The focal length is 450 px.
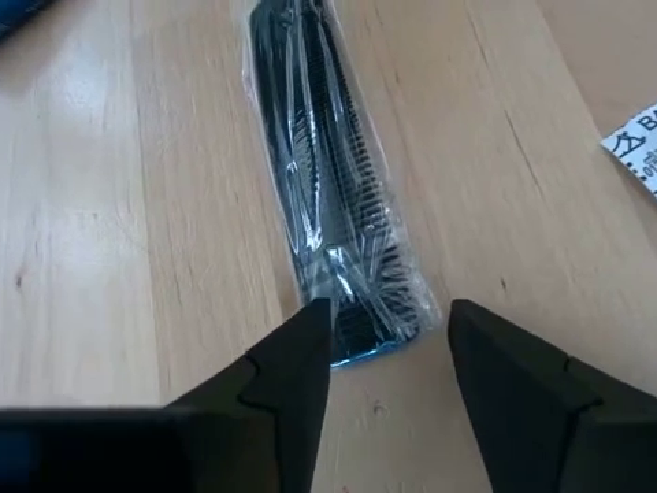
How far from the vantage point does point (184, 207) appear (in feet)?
0.495

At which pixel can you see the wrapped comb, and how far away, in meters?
[329,192], 0.128 meters

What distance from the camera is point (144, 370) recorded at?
0.144 metres

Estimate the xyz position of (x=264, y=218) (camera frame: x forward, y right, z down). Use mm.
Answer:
(137, -19, -9)

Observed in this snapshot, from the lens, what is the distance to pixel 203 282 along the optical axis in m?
0.141

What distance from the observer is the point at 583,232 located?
101 millimetres

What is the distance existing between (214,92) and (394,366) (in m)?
0.110

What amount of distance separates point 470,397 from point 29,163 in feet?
0.630

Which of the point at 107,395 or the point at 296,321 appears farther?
the point at 107,395

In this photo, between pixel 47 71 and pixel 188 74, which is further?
pixel 47 71

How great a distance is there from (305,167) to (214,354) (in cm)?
6.2

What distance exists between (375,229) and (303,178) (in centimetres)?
2.8

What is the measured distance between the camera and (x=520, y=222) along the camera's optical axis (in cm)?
10.7

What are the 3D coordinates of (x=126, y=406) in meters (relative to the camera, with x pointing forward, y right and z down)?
(0.144, -0.063, 0.050)

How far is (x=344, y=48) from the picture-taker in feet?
0.452

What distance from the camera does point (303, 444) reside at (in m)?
0.076

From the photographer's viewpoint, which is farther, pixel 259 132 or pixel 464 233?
pixel 259 132

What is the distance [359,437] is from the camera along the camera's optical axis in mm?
112
